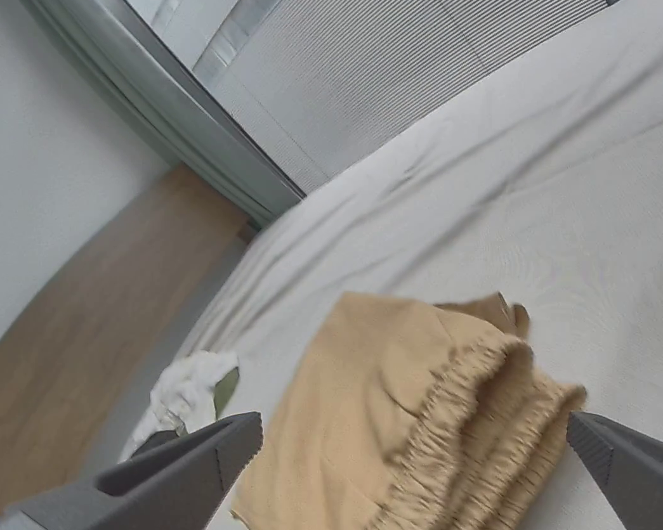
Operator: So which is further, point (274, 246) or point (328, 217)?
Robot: That's point (274, 246).
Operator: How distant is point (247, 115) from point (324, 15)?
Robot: Roughly 517 millimeters in a straight line.
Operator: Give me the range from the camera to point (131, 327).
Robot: The depth is 1041 millimeters.
